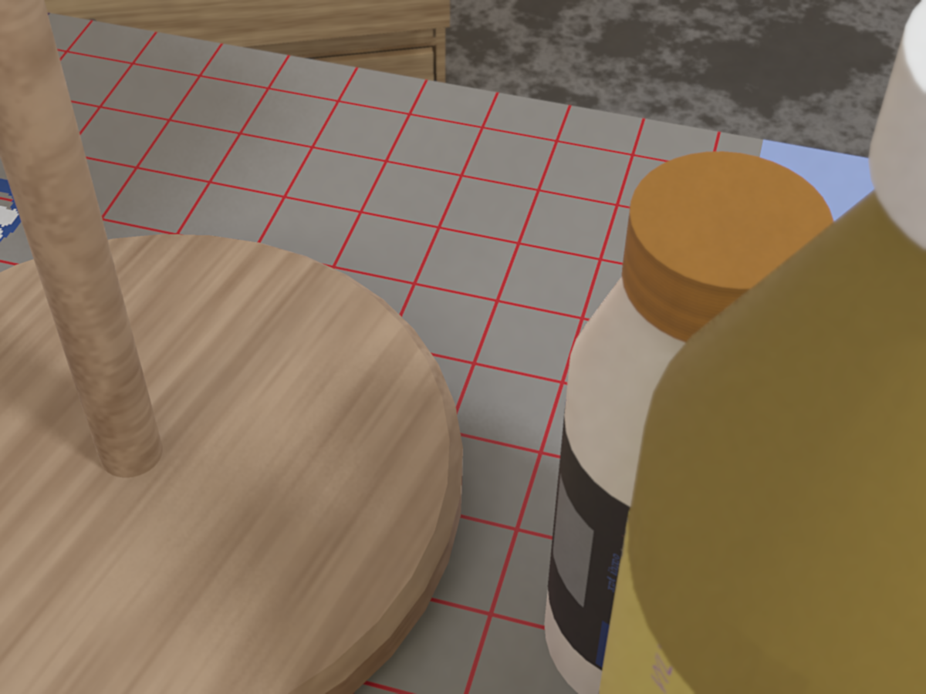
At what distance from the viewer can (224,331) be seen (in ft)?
1.061

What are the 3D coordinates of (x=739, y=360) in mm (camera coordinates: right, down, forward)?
(29, 1, 141)

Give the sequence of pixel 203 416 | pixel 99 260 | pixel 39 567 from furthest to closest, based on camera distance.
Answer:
pixel 203 416 > pixel 39 567 > pixel 99 260

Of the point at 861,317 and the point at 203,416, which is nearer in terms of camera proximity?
the point at 861,317

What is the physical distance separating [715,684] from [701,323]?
6.1 cm

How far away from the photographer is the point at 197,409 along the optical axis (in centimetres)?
30.7

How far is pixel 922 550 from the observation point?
12.7cm

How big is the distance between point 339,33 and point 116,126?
3.599 feet

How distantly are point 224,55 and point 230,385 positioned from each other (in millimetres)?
151

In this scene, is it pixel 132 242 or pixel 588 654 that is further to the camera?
pixel 132 242

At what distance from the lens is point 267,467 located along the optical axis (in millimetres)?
296

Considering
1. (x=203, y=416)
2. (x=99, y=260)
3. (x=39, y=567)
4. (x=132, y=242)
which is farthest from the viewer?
(x=132, y=242)

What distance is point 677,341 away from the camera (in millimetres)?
200

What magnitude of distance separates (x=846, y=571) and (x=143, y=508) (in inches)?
7.52

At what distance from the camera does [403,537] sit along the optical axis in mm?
284

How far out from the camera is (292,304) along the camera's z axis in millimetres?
330

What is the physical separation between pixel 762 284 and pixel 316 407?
175 millimetres

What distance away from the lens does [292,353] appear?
0.319m

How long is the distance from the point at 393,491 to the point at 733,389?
0.523 feet

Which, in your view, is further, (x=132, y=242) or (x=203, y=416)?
(x=132, y=242)

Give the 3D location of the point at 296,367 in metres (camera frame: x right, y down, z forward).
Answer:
(-0.039, 0.005, 0.316)

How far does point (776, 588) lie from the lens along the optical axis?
0.444 ft

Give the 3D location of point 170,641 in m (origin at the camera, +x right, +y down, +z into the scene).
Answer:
(-0.058, 0.059, 0.267)
